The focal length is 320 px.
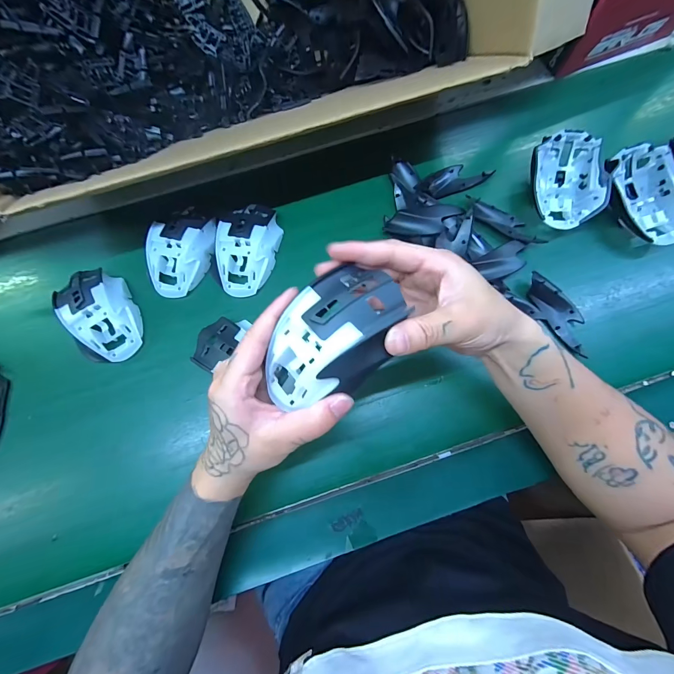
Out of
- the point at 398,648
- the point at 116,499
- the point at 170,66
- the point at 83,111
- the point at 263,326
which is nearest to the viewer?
the point at 263,326

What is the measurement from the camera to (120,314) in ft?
1.129

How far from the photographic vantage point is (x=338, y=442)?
33.2 centimetres

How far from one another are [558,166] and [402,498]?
42.2 centimetres

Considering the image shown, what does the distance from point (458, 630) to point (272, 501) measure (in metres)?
0.186

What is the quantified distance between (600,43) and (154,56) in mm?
545

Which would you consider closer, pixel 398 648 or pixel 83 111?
pixel 398 648

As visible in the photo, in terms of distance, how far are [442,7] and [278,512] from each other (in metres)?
0.572

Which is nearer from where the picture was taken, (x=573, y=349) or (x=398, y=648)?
(x=398, y=648)

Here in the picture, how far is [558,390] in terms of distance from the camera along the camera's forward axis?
0.242 m

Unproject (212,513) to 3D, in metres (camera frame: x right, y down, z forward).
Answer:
(-0.093, 0.130, 0.235)

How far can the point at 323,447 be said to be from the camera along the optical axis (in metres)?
0.331

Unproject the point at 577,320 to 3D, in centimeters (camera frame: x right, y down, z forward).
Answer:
(26.0, -1.8, 34.3)

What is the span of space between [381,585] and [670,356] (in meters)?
0.392

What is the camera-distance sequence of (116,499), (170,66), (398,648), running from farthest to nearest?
(116,499)
(170,66)
(398,648)

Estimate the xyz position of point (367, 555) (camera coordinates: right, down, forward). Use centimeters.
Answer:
(3.5, 25.2, 36.7)

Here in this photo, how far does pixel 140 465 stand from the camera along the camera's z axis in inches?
20.04

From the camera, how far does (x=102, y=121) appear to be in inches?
11.40

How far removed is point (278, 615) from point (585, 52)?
82.9 cm

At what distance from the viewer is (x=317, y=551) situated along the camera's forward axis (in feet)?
0.990

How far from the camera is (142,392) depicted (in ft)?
1.681

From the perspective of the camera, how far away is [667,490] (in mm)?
232

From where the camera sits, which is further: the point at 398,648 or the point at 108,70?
the point at 108,70
